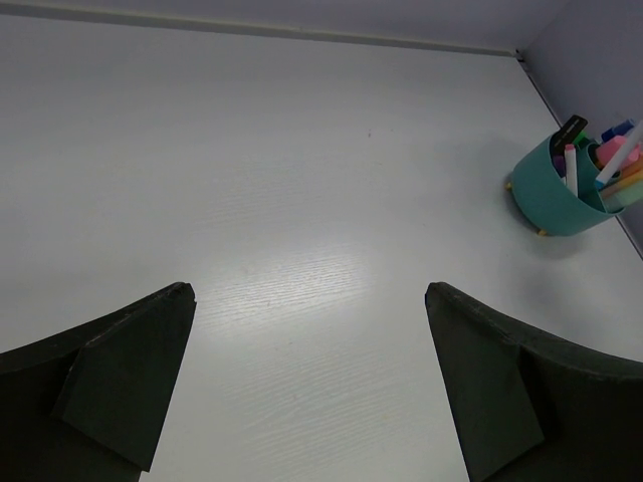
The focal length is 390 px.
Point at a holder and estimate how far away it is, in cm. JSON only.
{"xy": [546, 201], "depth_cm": 56.0}
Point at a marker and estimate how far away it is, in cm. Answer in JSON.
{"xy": [570, 151], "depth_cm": 54.3}
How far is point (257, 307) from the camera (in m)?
0.40
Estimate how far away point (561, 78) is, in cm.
83.1
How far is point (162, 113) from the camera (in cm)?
46.5
